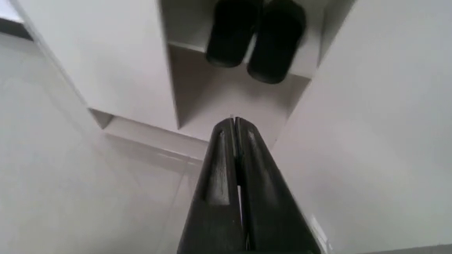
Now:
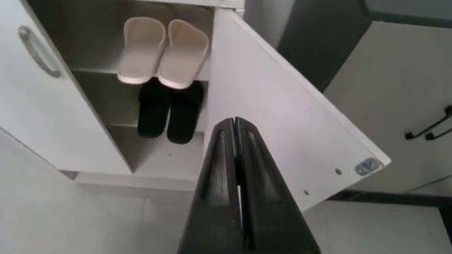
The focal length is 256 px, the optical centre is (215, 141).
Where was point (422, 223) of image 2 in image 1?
out of view
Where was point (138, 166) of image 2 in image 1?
[188, 121]
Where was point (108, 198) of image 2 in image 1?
[143, 161]
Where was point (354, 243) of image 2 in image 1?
out of view
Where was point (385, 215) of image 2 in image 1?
out of view
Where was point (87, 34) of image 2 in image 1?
out of view
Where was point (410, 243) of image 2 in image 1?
out of view
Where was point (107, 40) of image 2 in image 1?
out of view
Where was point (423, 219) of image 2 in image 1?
out of view
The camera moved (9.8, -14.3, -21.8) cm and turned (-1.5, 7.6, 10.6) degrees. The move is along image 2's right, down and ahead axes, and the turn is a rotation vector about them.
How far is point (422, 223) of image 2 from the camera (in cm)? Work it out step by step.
In image 1: out of view, so can't triangulate
Depth by eye: about 112.7 cm
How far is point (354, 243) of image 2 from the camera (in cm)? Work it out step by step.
In image 1: out of view, so can't triangulate
Depth by eye: about 107.9 cm
